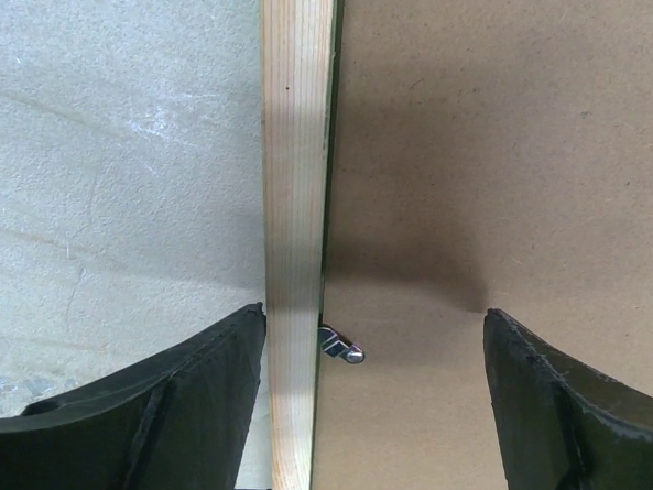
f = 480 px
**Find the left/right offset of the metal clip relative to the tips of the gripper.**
1 centimetre left

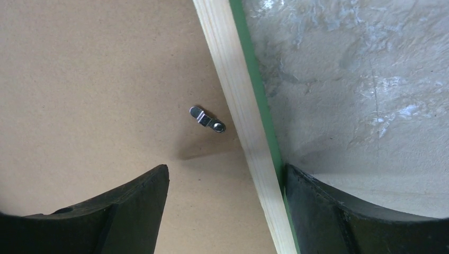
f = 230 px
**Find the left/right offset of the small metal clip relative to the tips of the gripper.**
1 centimetre left

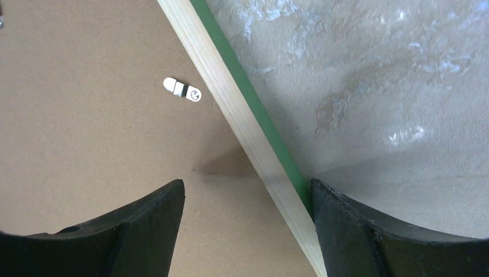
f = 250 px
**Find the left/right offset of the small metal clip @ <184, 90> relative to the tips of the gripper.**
4 centimetres left

